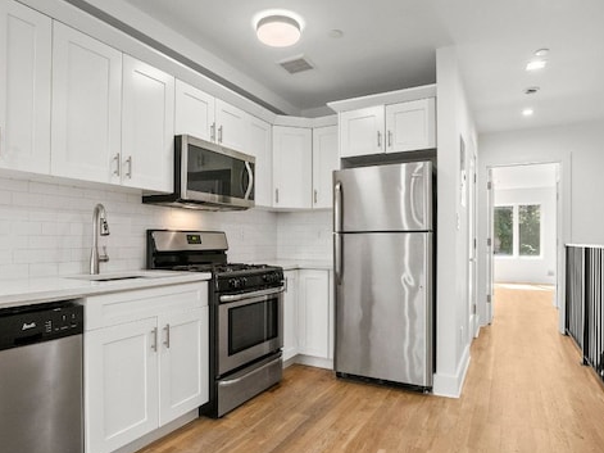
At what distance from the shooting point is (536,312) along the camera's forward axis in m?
6.49

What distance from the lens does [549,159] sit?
5.28m

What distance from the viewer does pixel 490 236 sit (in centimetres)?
564

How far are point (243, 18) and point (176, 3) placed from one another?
432 mm

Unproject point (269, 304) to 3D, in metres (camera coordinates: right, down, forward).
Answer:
(-0.25, 0.62, 3.20)

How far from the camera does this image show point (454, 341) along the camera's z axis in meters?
3.05

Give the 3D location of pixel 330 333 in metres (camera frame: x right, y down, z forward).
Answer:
(0.25, 0.95, 3.60)

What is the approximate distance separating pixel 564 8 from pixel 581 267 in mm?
2818

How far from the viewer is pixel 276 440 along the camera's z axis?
2349 mm

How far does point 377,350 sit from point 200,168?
77.0 inches

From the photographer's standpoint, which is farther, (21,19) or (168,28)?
(168,28)

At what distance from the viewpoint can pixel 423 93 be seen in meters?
3.24

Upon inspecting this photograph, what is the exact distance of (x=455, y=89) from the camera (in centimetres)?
316

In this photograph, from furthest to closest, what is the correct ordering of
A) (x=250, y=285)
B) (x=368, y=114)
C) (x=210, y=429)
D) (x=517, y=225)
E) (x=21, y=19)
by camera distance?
(x=517, y=225), (x=368, y=114), (x=250, y=285), (x=210, y=429), (x=21, y=19)

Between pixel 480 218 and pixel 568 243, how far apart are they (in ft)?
3.56

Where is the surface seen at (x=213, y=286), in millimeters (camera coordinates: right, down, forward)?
(-580, 397, 2669)

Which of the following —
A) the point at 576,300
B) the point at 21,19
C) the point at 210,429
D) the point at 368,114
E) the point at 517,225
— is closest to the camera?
the point at 21,19

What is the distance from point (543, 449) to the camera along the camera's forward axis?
2.25m

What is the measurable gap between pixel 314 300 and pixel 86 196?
203 centimetres

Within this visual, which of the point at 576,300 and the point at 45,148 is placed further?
the point at 576,300

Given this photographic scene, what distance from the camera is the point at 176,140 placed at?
2.82 m

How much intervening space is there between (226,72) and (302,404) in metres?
2.72
